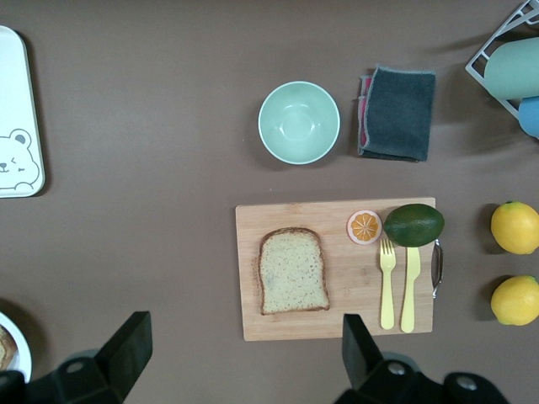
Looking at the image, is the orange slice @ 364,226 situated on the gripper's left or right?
right

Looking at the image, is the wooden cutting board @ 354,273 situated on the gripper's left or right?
right

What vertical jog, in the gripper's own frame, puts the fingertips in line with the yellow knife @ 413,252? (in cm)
down 6

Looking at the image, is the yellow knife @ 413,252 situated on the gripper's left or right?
right

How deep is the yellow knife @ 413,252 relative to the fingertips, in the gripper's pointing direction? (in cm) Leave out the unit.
37

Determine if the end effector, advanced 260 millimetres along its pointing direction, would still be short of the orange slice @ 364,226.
yes

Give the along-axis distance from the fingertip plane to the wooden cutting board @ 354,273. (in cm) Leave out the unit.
37

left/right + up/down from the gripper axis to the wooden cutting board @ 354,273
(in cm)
right 15, down 10

